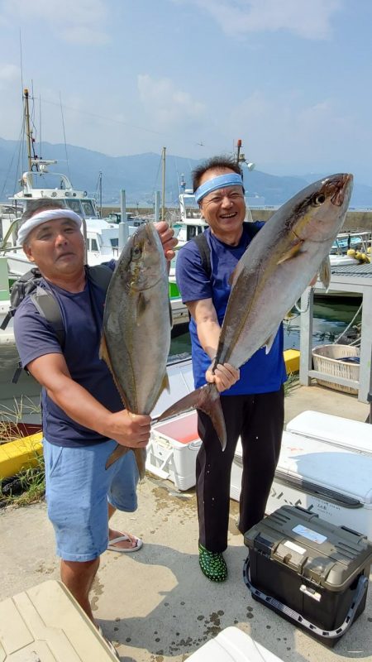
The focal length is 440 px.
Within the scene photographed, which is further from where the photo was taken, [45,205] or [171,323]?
[45,205]

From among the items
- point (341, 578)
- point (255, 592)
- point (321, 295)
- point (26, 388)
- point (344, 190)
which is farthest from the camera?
point (321, 295)

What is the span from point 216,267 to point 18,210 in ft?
50.5

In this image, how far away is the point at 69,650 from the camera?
163 cm

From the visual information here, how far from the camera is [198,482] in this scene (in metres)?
2.77

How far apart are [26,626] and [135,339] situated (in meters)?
1.21

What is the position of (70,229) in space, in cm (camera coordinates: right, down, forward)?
(-56, -49, 213)

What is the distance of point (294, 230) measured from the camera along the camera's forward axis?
5.91ft

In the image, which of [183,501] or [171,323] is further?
[183,501]

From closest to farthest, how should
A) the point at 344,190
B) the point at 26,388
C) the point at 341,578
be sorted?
the point at 344,190 → the point at 341,578 → the point at 26,388

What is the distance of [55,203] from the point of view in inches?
88.4

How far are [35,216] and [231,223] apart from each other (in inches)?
40.2

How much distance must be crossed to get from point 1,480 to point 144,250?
2.94 m

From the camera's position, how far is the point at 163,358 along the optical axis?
1.83 metres

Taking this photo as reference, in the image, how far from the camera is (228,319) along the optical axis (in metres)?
2.07

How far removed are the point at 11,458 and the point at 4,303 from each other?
24.1 ft

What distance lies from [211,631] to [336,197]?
2308 millimetres

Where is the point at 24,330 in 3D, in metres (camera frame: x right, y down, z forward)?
(-0.74, 0.00, 2.00)

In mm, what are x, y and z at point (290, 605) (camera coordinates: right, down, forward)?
(566, 1484, 2367)

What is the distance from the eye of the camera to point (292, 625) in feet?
7.79

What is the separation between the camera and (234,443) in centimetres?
266

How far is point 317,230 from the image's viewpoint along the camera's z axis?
5.83 feet
